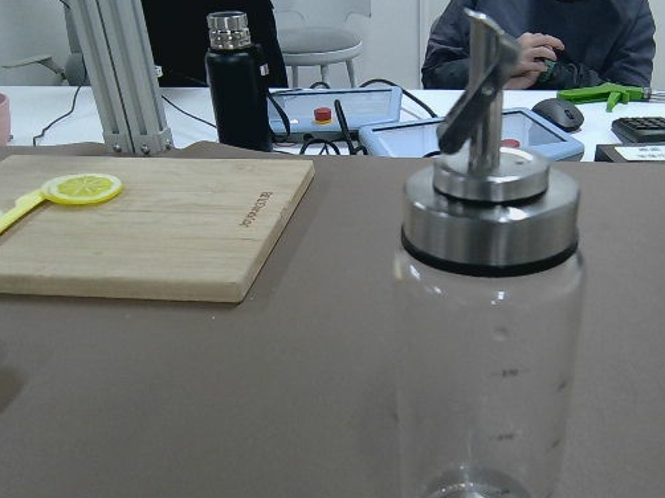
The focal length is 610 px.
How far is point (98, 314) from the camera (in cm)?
41.9
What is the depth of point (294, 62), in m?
1.984
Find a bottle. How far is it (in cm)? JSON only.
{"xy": [237, 66], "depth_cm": 76.8}
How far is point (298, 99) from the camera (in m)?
1.150
